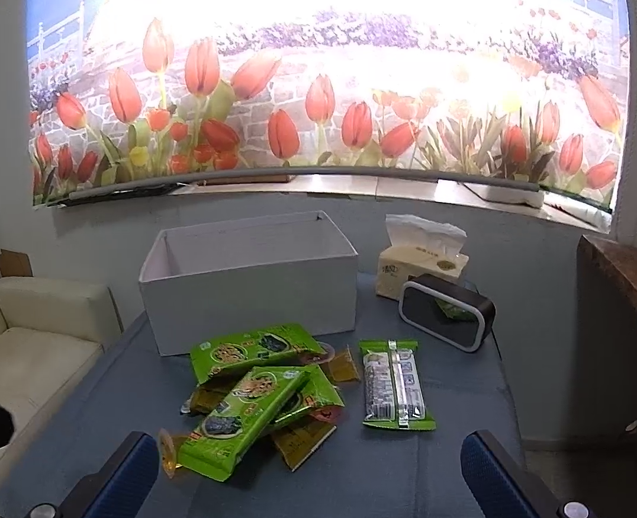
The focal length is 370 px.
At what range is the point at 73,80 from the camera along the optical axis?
66.6 centimetres

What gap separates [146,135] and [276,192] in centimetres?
32.4

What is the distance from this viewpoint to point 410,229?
56.0cm

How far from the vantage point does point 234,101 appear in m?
0.67

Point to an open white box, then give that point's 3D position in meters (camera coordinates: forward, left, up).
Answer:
(254, 306), at (0.466, 0.083, -0.060)

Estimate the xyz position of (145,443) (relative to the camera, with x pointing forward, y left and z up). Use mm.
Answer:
(88, 51, -52)

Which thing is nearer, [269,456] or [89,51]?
[269,456]

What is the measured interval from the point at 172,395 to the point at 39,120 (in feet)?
2.81

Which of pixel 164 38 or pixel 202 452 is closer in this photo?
pixel 202 452

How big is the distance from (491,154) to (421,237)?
0.920 feet

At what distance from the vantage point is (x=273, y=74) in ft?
2.11

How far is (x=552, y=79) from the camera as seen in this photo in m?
0.56

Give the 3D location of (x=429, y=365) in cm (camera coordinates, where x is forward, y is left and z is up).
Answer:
(44.3, -14.6, -13.4)

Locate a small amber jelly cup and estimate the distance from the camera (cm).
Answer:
(169,454), 29.6 cm

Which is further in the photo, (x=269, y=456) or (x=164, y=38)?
(x=164, y=38)

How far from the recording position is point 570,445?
2.819 ft

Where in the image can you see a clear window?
[396, 386]

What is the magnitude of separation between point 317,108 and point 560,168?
0.52m

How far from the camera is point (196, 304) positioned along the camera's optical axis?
0.45 metres

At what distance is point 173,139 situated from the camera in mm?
716
